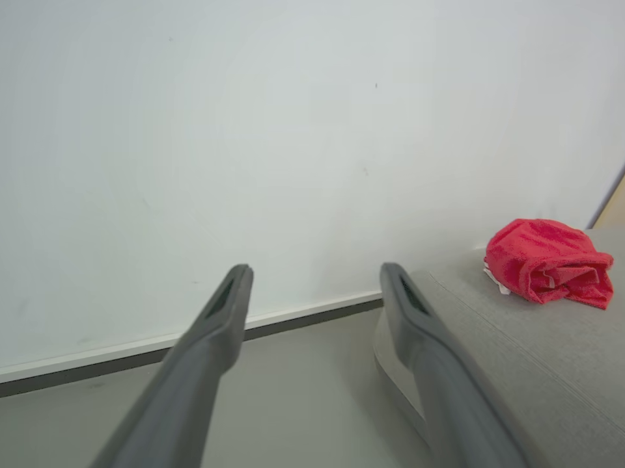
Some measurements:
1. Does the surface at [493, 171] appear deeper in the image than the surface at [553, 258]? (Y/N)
Y
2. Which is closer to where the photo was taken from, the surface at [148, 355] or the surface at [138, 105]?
The surface at [138, 105]
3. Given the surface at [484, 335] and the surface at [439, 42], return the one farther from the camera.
The surface at [439, 42]
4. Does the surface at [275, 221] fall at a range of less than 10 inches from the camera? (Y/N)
N
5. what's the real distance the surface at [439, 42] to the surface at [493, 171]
Roughly 17.2 inches
